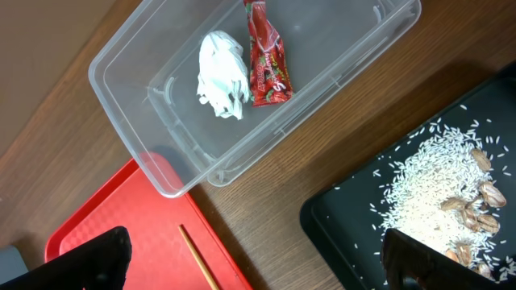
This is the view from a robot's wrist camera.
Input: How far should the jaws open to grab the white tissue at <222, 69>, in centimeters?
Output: About 6.1 cm.
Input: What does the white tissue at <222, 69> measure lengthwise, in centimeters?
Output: That's around 10.1 cm.
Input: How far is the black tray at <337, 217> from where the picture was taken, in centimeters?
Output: 30.5 cm from the camera.
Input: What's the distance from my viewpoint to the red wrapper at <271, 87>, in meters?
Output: Around 0.311 m.
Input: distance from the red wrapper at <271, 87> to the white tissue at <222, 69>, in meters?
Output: About 0.063 m.
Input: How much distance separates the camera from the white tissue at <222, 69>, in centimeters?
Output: Its depth is about 31.8 cm.
